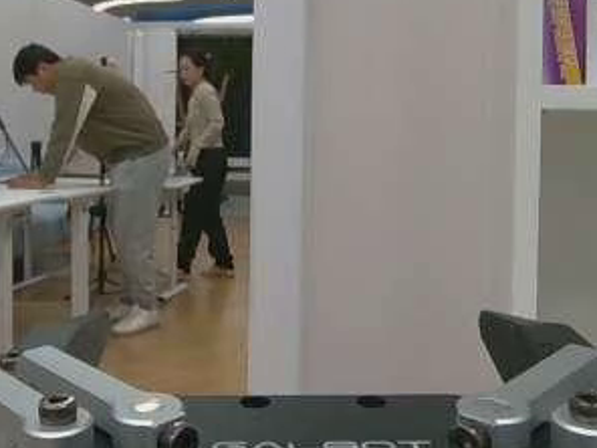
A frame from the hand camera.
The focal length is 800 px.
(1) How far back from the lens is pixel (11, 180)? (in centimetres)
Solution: ~352.7 cm.
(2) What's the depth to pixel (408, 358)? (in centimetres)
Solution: ~89.4 cm.
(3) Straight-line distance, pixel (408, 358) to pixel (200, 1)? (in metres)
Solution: ~5.891 m.
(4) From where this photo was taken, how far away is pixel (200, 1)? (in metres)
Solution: ~6.362 m.
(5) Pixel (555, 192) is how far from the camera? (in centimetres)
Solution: ~84.0 cm.
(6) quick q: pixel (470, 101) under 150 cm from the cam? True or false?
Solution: True.
